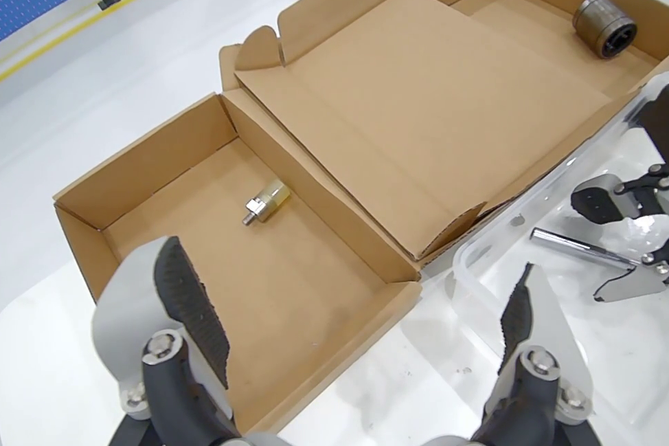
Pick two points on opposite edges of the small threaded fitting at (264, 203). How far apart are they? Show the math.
Actual span ≈ 6.1 cm
Endpoints: (244, 224), (284, 184)
Span in the image = √((284 - 244)² + (224 - 184)²) = 57 px
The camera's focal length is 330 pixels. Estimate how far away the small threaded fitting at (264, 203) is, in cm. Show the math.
Distance from the camera = focal length × actual span / span in the image = 330 × 6.1 / 57 = 35.3 cm
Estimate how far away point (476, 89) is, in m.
0.35
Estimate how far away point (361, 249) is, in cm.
32.3
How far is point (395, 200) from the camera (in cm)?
29.3
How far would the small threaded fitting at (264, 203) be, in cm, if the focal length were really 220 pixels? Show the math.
Distance from the camera = focal length × actual span / span in the image = 220 × 6.1 / 57 = 23.5 cm
